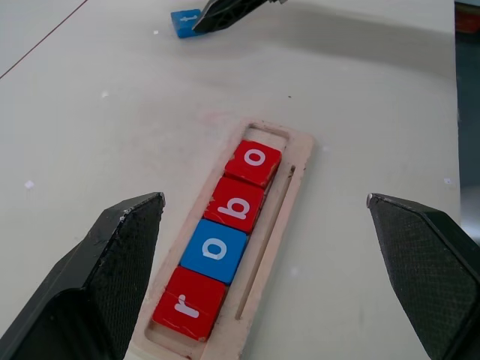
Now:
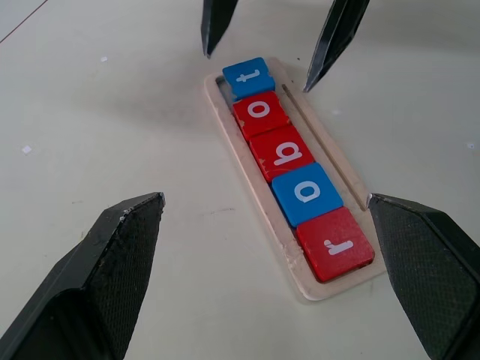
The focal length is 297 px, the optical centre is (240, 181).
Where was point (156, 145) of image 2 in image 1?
[160, 172]
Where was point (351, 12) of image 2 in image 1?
moved
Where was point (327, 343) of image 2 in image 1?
out of view
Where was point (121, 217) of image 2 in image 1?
on the gripper
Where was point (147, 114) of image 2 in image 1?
[155, 142]
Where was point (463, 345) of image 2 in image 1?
on the gripper
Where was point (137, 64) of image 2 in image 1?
[152, 92]
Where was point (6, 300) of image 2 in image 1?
[4, 307]
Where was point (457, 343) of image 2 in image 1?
on the gripper
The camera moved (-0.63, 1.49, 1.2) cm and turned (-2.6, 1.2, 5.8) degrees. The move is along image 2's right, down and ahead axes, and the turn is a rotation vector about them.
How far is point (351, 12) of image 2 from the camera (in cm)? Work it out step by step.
Match in image 1: it moved, so can't triangulate
Estimated depth ≈ 15.6 cm
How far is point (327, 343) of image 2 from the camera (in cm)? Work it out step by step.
Match in image 1: out of view, so can't triangulate
Estimated depth ≈ 13.8 cm
